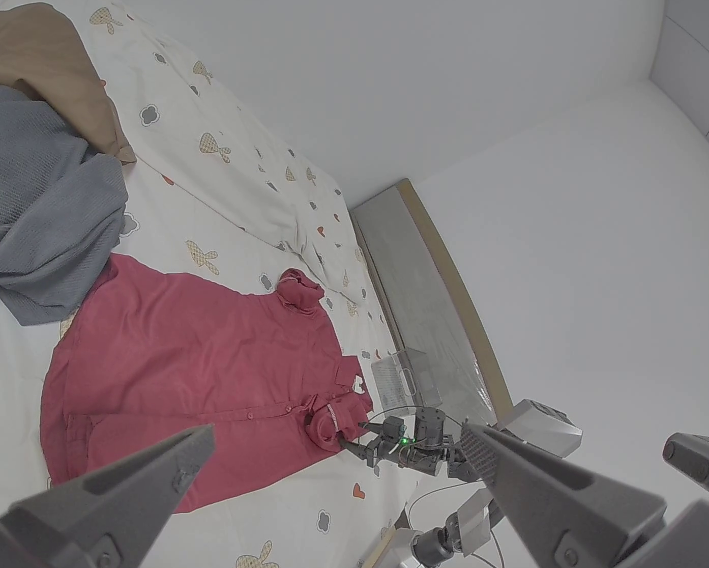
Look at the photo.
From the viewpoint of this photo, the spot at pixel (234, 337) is 0.42 metres away.
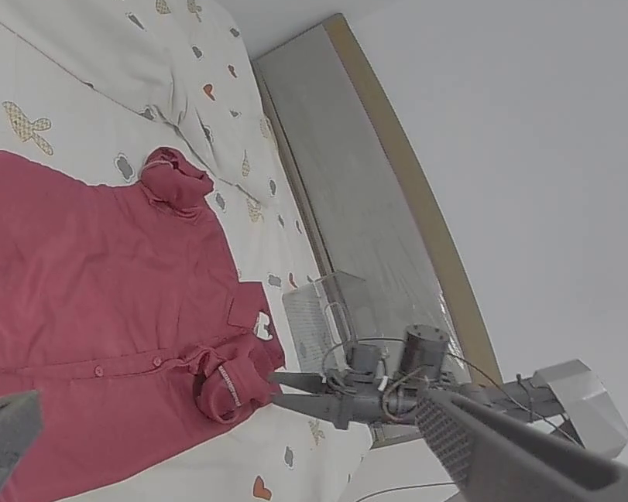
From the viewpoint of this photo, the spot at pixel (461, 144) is 1.38 metres away.
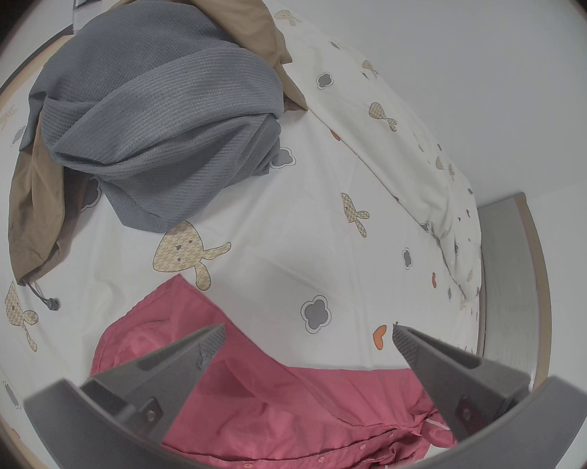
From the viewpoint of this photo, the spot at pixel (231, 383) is 0.14 metres away.
